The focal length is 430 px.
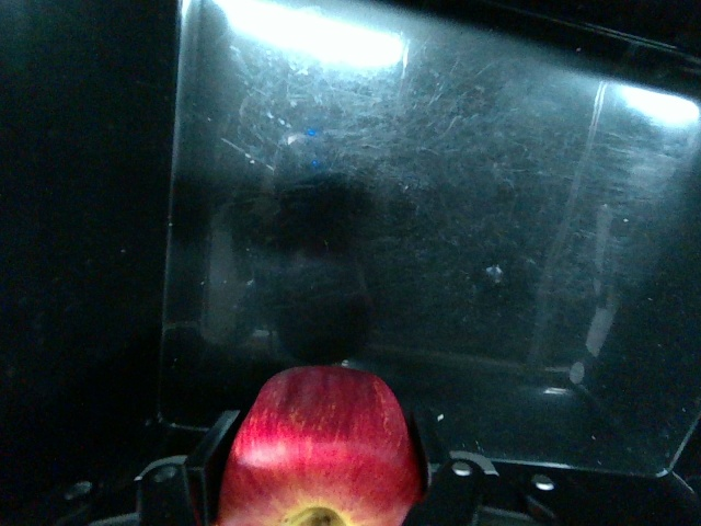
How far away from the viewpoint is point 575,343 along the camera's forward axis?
22.3 centimetres

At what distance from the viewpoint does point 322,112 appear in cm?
17.4

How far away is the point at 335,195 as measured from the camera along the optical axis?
18.7 cm

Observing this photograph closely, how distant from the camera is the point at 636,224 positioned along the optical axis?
7.97 inches

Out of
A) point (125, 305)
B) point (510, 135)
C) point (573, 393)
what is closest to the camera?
point (125, 305)

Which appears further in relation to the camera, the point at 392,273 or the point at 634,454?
the point at 634,454

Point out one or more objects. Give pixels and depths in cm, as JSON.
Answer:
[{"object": "apple", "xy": [319, 444], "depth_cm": 11.8}]

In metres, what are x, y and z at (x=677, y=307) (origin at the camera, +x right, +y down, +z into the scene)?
(0.169, 0.021, 0.220)

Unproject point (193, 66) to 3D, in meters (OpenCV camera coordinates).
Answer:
(-0.063, -0.079, 0.164)

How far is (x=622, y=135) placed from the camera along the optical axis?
18.7 cm

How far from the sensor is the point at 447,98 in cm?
17.6

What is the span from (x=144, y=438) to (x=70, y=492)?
0.343 ft

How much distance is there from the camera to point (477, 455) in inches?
7.26

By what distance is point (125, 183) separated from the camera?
144mm

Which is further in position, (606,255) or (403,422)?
(606,255)

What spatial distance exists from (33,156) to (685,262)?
0.27 metres

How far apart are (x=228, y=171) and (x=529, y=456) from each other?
22.7cm

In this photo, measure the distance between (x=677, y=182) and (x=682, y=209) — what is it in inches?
0.58
